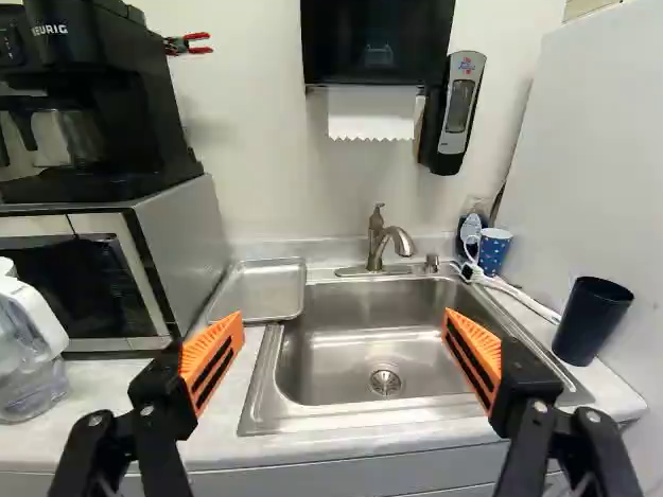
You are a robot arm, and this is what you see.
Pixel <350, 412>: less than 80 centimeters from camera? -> yep
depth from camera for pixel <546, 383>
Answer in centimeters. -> 10.2 centimeters
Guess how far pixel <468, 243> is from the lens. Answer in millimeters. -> 835 millimeters
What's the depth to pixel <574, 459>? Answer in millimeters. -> 93 millimeters
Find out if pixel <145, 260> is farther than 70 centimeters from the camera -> nope
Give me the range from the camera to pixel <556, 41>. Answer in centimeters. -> 59.4 centimeters
